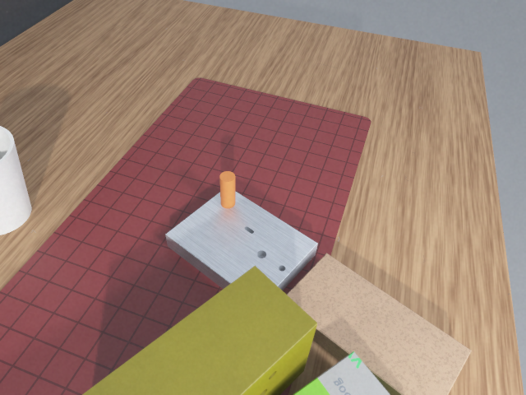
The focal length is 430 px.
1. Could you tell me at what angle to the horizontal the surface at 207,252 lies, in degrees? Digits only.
0
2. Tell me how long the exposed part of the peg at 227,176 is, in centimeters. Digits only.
3.7
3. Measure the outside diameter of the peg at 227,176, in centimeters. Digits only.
1.5
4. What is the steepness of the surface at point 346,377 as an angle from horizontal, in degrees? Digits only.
0
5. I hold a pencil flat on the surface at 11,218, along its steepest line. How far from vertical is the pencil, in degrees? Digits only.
8
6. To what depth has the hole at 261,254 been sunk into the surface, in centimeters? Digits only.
0.7
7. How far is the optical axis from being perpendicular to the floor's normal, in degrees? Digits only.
46
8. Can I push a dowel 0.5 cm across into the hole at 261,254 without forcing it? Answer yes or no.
Yes.
